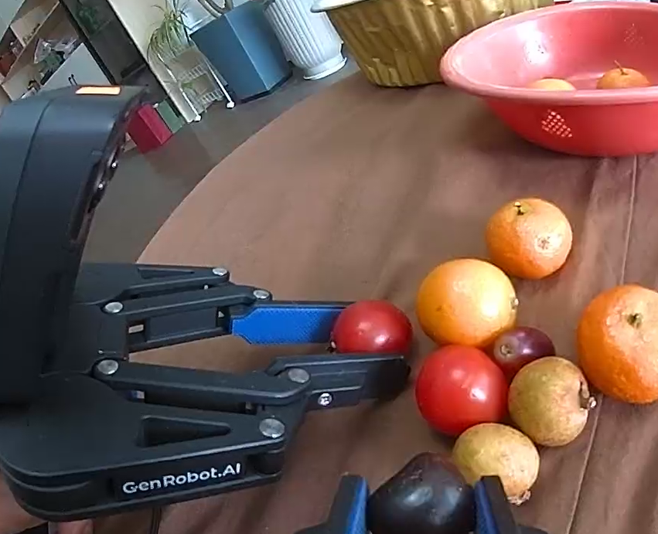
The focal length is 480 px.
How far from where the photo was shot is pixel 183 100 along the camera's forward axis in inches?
113.91

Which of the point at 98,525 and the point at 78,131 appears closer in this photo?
the point at 78,131

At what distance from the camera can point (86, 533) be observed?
6.26 inches

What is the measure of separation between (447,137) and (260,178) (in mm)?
165

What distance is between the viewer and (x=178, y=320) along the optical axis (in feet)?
0.592

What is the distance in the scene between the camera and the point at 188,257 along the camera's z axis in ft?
1.194

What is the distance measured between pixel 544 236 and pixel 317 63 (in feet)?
7.727

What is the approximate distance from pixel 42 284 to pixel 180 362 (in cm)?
18.1

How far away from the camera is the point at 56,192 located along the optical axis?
89 mm

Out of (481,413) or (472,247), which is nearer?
(481,413)

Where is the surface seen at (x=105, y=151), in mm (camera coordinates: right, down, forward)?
(-48, -27, 92)

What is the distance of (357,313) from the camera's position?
18.8 centimetres

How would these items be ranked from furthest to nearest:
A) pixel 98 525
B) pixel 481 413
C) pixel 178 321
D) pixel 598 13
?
pixel 598 13
pixel 98 525
pixel 178 321
pixel 481 413

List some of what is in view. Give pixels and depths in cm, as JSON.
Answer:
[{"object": "dark plum", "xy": [421, 515], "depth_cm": 9.6}]

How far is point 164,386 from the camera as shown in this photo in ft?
0.429

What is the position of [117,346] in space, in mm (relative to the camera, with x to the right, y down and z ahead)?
(-70, 22, 144)

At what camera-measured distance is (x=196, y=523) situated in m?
0.181

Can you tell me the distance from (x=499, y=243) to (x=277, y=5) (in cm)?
229.7
